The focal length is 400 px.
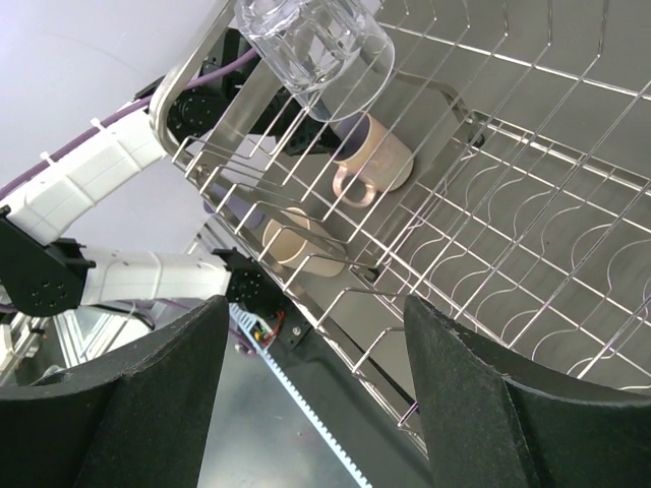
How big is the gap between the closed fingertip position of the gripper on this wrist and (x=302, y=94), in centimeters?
19.2

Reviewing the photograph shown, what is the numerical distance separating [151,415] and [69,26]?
2.403 feet

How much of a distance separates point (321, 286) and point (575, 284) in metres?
0.371

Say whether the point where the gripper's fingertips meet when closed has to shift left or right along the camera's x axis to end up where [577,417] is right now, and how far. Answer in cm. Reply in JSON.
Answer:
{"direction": "right", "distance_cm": 3.5}

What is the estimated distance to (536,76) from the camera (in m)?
0.587

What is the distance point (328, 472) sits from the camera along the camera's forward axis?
566mm

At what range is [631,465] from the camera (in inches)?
1.78

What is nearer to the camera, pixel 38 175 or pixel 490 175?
pixel 38 175

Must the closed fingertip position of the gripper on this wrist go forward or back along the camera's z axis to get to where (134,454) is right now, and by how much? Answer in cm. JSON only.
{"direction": "back", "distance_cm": 7.7}

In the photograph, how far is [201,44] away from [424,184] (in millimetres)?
420

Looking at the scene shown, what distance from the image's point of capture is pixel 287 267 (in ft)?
2.192

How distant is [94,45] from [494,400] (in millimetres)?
772

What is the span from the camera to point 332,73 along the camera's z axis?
27.0 centimetres

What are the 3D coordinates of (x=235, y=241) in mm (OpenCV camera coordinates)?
(-190, -12, 841)

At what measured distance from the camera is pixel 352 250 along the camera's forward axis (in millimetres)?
668

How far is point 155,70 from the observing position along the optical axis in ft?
2.308

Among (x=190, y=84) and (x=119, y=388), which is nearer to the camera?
(x=119, y=388)

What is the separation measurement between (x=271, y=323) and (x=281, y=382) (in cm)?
10.4

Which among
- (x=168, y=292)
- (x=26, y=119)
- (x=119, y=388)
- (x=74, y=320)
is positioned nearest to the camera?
(x=119, y=388)

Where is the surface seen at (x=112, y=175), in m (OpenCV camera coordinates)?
(-0.234, -0.079, 0.434)

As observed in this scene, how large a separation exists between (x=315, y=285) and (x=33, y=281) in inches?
15.80

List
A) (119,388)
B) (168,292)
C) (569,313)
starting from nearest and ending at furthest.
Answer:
(119,388)
(569,313)
(168,292)

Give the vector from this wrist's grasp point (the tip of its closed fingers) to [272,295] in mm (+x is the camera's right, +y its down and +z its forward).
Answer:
(-87, 61, 527)

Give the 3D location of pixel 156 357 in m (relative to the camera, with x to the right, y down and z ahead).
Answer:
(-0.037, 0.024, 0.086)

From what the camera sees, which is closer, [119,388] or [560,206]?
[119,388]

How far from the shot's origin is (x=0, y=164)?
635 millimetres

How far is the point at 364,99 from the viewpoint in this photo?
0.962 feet
